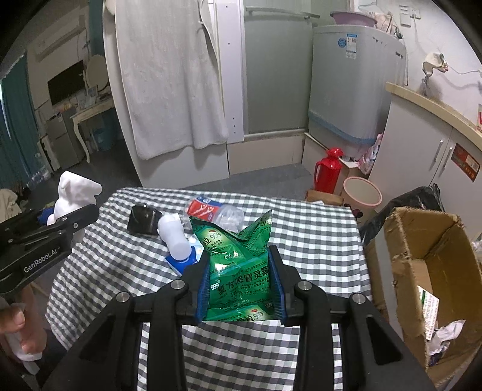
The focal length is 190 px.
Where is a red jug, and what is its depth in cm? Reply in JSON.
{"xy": [327, 175], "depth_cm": 92.1}
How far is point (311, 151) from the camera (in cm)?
122.6
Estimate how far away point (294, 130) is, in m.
1.238
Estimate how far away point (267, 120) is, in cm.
115.5
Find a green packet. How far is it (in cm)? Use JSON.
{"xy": [238, 266], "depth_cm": 9.8}
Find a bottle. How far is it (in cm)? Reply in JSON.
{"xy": [226, 216], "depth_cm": 27.6}
